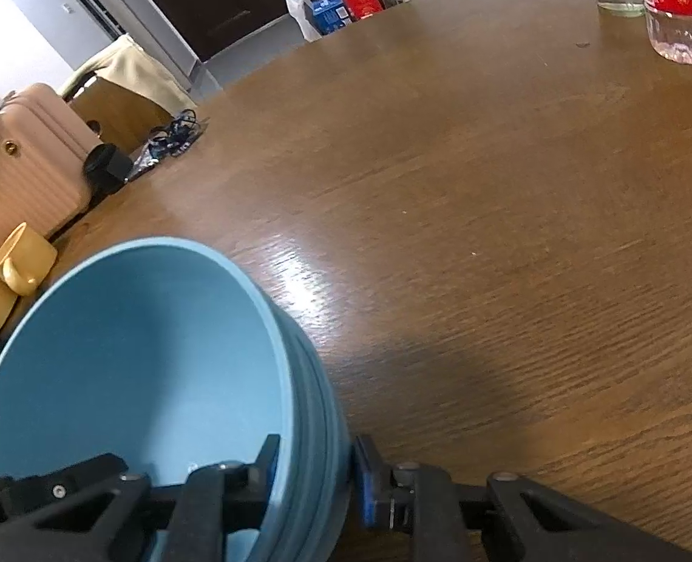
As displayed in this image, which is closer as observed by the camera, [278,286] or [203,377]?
[203,377]

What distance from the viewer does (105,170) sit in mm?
622

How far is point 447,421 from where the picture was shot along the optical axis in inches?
8.19

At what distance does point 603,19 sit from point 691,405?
0.430 metres

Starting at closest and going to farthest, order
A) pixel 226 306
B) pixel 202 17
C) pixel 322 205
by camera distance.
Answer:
1. pixel 226 306
2. pixel 322 205
3. pixel 202 17

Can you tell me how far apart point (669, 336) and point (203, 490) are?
214 millimetres

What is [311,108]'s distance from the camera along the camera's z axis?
0.491 metres

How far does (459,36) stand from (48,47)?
284.8 centimetres

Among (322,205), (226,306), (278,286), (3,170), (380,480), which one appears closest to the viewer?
(380,480)

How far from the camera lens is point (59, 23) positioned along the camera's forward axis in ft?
7.476

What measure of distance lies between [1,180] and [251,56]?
12.311 feet

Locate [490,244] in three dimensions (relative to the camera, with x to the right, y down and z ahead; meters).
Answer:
(0.087, -0.023, 0.263)

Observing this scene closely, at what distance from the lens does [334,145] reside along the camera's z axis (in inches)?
16.25

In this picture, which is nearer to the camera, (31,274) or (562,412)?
(562,412)

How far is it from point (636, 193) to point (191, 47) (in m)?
5.239

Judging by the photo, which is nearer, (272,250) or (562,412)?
(562,412)

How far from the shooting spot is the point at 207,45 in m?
4.406

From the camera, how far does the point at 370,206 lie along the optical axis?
334mm

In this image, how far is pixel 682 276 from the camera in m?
0.193

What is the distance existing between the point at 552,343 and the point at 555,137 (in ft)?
0.560

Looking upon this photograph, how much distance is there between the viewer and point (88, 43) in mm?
2568

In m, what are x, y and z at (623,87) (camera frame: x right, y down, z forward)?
(0.232, -0.169, 0.300)

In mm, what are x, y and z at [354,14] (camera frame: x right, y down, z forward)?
(57, -1198, 1767)
